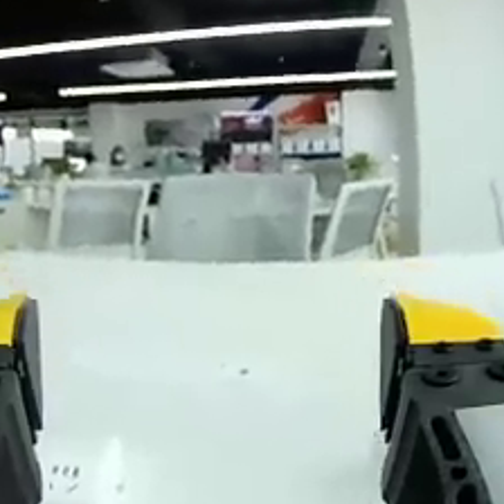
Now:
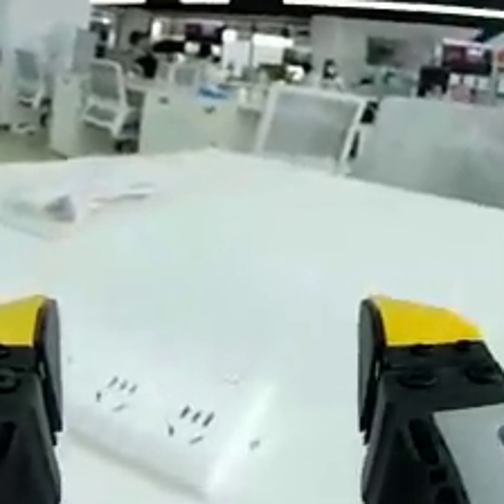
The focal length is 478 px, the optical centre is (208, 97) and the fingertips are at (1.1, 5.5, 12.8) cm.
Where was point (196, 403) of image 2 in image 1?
[63, 461]
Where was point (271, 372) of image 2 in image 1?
[117, 434]
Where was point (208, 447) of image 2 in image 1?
[83, 495]
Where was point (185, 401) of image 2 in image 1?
[54, 460]
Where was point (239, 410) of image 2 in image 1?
[96, 462]
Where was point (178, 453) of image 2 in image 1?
[60, 503]
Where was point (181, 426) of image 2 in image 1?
[56, 480]
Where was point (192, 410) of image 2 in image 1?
[60, 467]
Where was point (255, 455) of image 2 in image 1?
[126, 500]
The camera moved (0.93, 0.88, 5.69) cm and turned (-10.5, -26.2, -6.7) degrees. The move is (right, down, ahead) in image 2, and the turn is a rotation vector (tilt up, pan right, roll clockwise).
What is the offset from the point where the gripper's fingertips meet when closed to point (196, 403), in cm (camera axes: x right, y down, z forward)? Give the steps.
Same point in image 1: (63, 461)
Lens distortion: too large to triangulate
Estimated depth ≈ 22.1 cm
Right of the camera ≈ -0.6 cm
Down from the camera ≈ 16.7 cm
From the fingertips = (right, down, depth) − fingertips = (-0.6, 16.7, 22.1) − (1.1, 5.5, 12.8) = (-1.7, 11.2, 9.3) cm
Between the fingers? no
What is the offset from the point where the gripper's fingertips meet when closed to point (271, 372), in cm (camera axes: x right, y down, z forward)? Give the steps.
Same point in image 1: (117, 434)
Lens distortion: too large to triangulate
Estimated depth ≈ 29.4 cm
Right of the camera ≈ 4.4 cm
Down from the camera ≈ 19.4 cm
From the fingertips = (right, down, depth) − fingertips = (4.4, 19.4, 29.4) − (1.1, 5.5, 12.8) = (3.3, 13.9, 16.6) cm
Between the fingers? no
